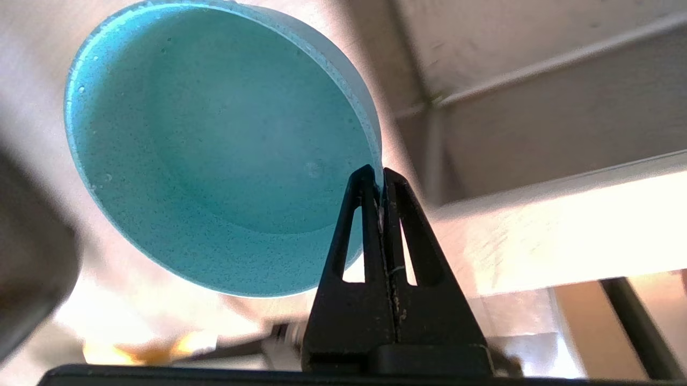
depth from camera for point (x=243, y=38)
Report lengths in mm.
137 millimetres
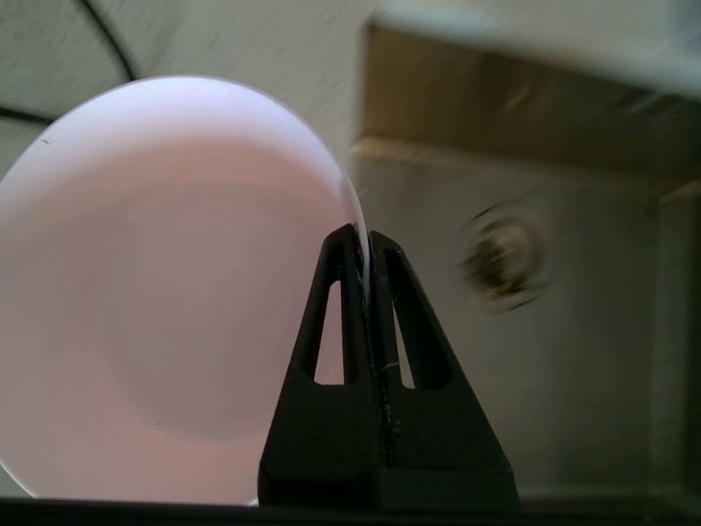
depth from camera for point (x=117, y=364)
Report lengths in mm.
186 millimetres
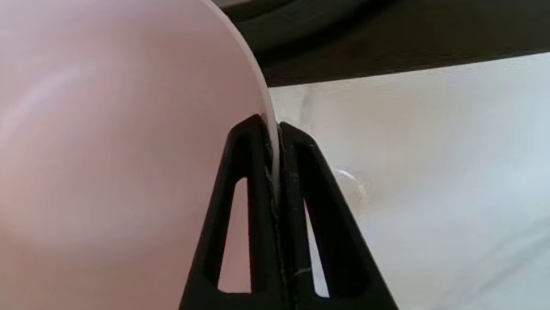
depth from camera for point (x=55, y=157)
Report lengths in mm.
191 millimetres
